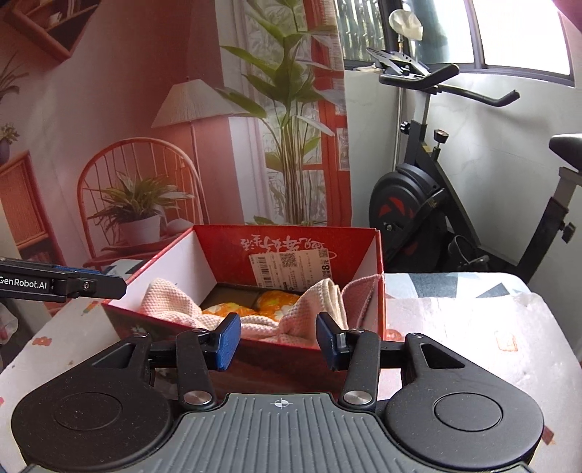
If you measured straight from pixel x=69, y=124 to pixel x=298, y=295 with a ruler, what would you get? Measure in m. Answer in JSON.
Answer: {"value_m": 0.807}
Check whether pixel x=255, y=257 lies at a greater depth than pixel x=264, y=42. Answer in JSON.
Answer: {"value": false}
Estimate the camera's range to pixel x=362, y=137. Measure in m. Answer in JSON.
Answer: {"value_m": 1.182}
closer to camera: pixel x=298, y=295 or pixel x=69, y=124? Answer in JSON.
Answer: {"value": "pixel x=298, y=295"}
I'm checking: pixel x=383, y=293 further than 0.4m from the camera? Answer in JSON.
Answer: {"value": false}
